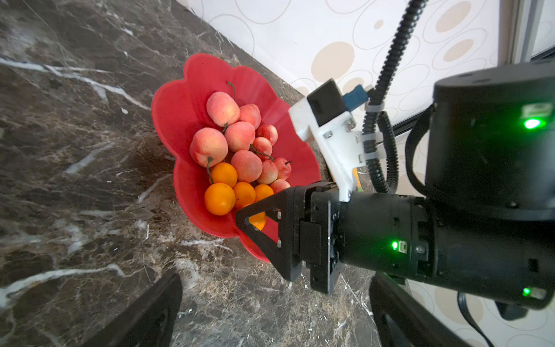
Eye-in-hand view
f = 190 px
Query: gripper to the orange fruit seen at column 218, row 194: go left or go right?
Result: left
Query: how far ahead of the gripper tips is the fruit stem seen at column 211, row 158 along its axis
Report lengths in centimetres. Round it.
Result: 14 cm
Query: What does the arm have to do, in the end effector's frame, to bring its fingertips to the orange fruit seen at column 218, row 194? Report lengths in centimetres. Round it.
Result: left: 6 cm, down: 2 cm, forward: 11 cm
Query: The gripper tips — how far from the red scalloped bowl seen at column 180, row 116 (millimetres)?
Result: 185 mm
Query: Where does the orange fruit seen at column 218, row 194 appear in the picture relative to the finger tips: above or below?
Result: above
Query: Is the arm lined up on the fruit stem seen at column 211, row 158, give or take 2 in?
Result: no
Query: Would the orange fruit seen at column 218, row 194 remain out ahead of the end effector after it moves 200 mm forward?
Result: no
